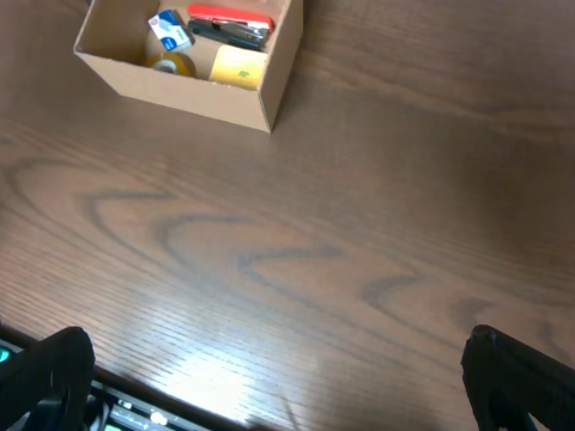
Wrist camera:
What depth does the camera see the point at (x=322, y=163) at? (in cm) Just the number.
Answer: 43.2
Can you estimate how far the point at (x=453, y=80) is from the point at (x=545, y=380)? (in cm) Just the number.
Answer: 43.6
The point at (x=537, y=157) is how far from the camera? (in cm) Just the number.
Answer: 42.1
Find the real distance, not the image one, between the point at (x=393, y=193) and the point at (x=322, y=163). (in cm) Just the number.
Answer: 8.3
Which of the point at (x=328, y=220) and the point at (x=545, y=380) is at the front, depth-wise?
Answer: point at (x=545, y=380)
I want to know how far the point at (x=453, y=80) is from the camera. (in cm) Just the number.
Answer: 44.0
